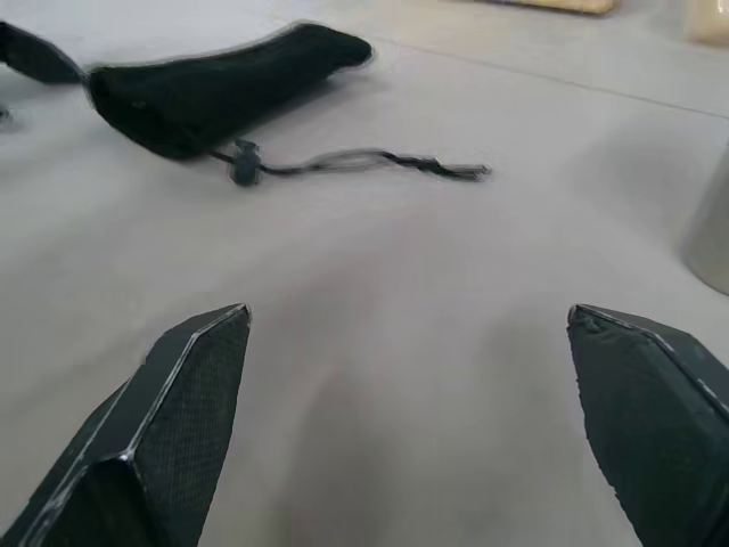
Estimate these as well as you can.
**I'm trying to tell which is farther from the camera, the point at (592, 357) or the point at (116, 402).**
the point at (592, 357)

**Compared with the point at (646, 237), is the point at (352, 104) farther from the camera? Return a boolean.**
true

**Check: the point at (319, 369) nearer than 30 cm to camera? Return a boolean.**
true

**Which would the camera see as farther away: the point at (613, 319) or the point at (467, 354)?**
the point at (467, 354)

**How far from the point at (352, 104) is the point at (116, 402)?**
24.2 cm

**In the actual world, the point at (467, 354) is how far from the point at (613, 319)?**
5.2 cm

